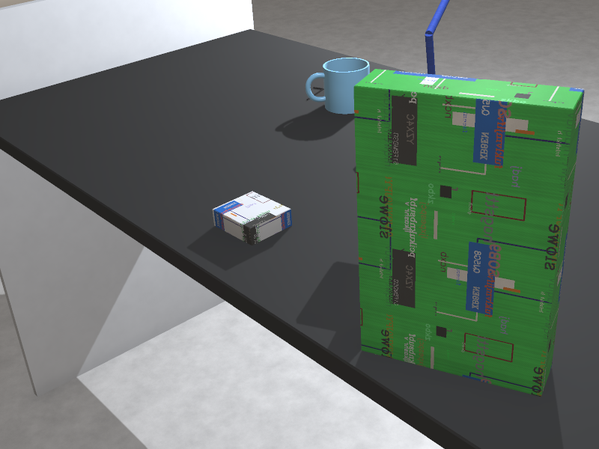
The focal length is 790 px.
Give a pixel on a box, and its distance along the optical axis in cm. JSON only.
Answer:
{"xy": [252, 218], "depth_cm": 108.6}

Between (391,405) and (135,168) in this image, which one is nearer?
(391,405)

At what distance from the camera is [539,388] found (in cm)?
77.8

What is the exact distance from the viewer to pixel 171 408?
75.57 inches

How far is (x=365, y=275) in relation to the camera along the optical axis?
81.2 cm

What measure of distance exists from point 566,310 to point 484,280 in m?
0.207

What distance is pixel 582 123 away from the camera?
137.3cm

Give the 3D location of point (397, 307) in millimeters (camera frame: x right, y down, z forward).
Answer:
(100, 86, 812)

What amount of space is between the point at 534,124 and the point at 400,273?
211 millimetres

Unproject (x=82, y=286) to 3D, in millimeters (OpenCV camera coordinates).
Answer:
(-538, 153, 1966)

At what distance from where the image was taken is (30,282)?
1.865 meters

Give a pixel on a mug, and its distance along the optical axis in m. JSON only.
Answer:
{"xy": [339, 83], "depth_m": 1.452}

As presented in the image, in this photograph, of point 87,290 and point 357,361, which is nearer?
point 357,361

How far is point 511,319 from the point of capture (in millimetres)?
755

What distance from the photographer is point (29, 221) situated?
1.811m

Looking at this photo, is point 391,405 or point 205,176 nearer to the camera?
point 391,405

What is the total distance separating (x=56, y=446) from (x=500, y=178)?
1.467 m

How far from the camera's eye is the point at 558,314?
898 mm

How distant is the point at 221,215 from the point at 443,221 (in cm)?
43.9
